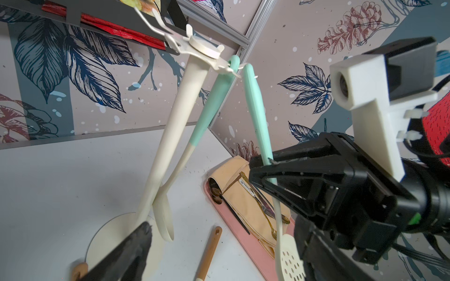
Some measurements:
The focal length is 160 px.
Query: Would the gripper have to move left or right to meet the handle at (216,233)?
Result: Going by the photo, left.
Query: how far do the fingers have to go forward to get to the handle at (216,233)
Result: The handle at (216,233): 21.8 cm.
